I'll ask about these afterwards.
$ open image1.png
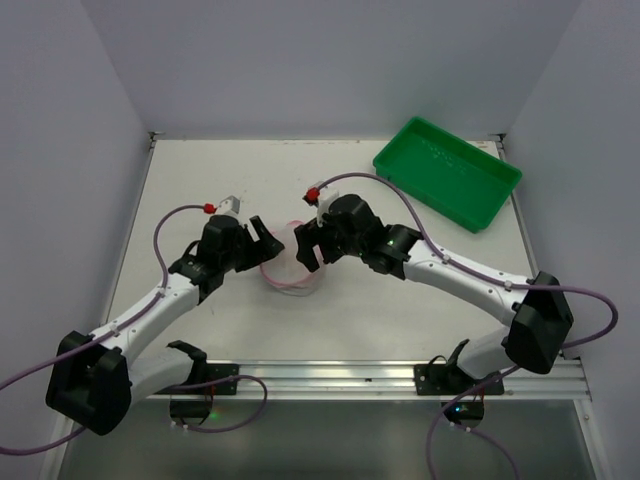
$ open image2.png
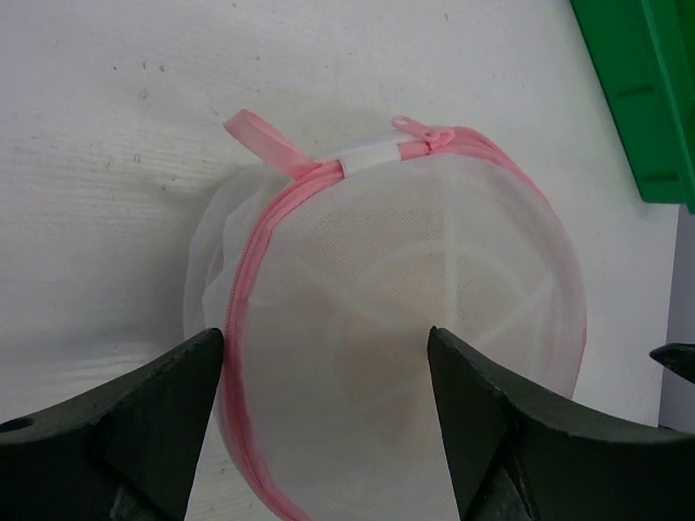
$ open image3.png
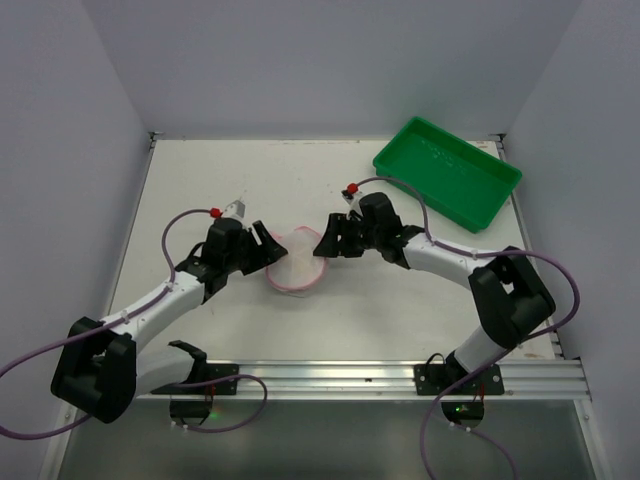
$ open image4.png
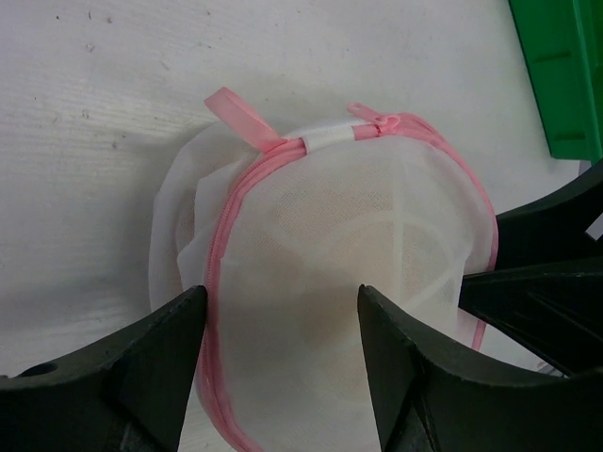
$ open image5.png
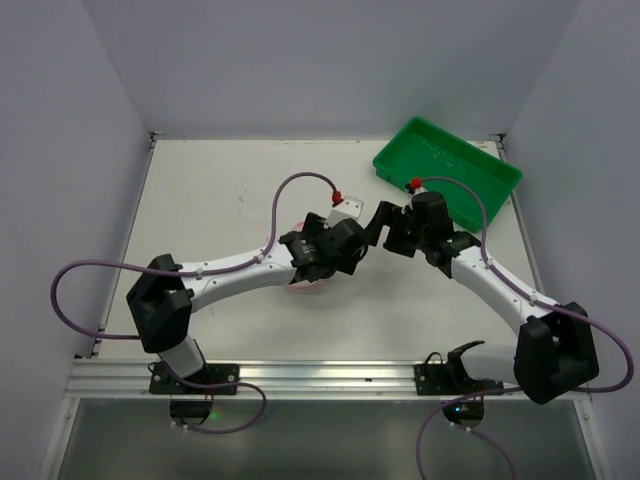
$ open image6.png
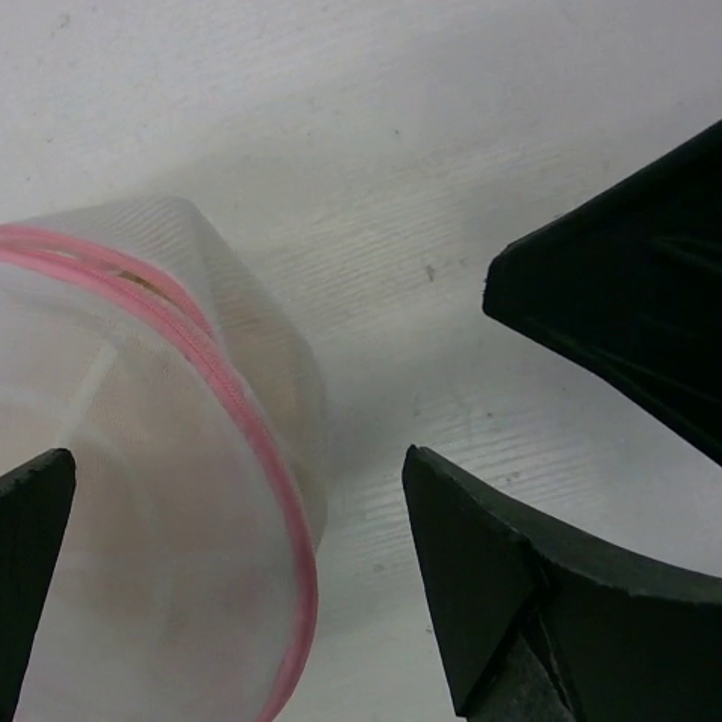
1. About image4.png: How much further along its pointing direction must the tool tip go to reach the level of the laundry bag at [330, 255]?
1.1 centimetres
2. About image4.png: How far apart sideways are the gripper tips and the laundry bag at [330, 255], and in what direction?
right by 1.7 centimetres
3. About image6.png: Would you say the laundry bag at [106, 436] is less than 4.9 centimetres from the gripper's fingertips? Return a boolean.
true
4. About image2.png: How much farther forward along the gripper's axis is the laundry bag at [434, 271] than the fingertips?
2.0 centimetres
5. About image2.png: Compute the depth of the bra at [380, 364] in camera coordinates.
15.0 centimetres
